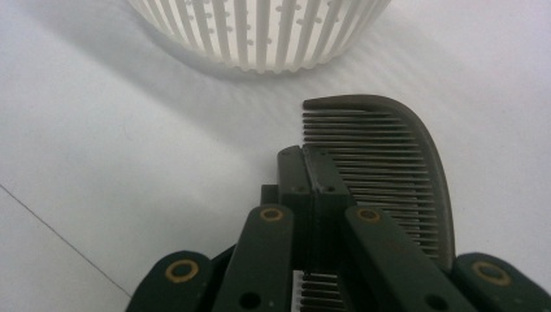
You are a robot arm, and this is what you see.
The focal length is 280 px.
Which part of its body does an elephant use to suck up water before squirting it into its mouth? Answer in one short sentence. An elephant uses its trunk to suck up water.
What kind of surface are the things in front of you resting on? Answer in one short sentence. They are resting on a plain, pale surface.
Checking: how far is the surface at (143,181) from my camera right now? Approx. 11.0 centimeters
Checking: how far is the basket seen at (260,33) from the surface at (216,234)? Approx. 7.3 centimeters
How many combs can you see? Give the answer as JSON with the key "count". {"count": 1}
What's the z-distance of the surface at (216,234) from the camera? Approx. 10.7 centimeters
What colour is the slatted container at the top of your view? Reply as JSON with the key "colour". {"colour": "white"}
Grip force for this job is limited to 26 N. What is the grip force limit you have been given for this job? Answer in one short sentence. The grip force limit is 26 N.
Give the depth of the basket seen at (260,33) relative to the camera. Approx. 9.1 centimeters
